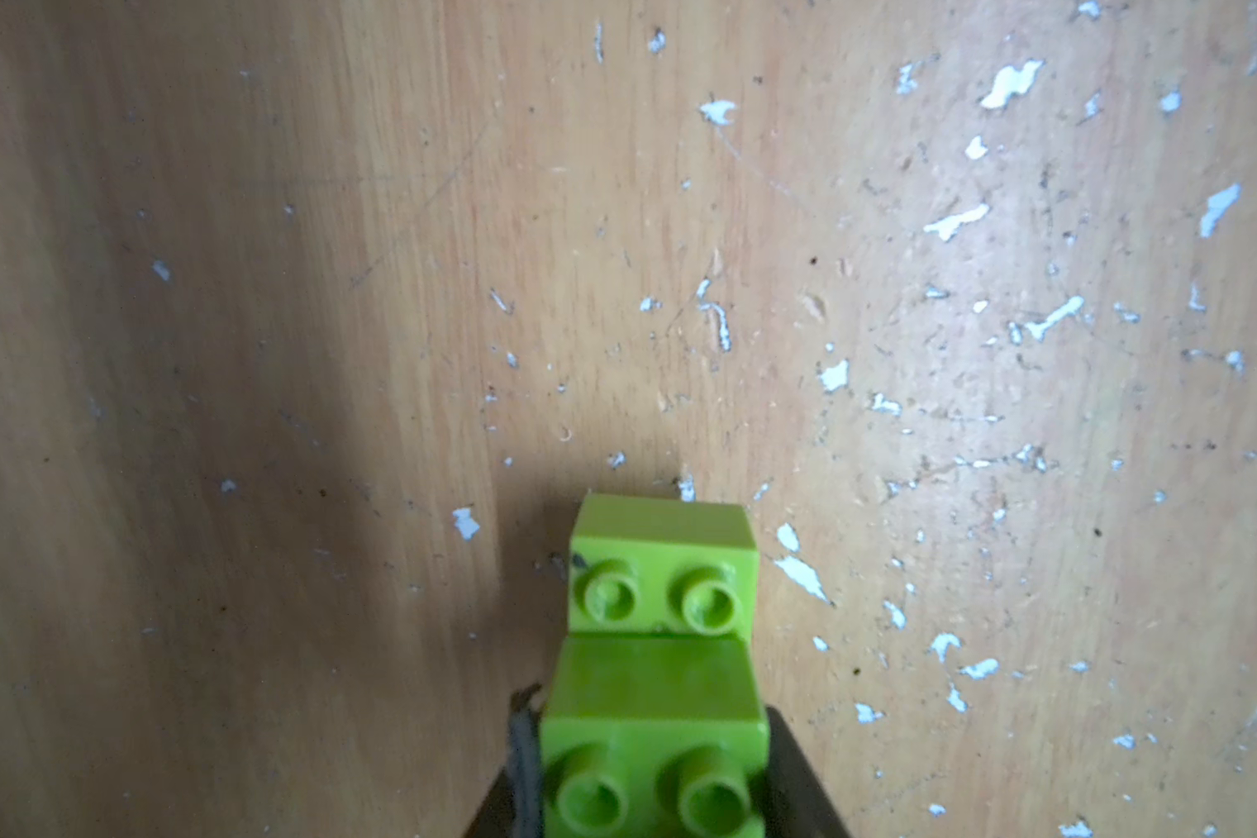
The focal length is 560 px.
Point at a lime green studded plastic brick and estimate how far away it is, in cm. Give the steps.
Location: (665, 559)
Edges: (571, 562), (757, 571)
Apparent span = √((757 - 571)² + (571 - 562)²) = 186 px
Actual span ≈ 3.0 cm
Depth = focal length · actual span / apparent span = 560 · 3.0 / 186 = 9.0 cm
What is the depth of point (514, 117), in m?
0.110
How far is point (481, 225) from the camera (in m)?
0.115
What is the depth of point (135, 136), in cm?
11.2
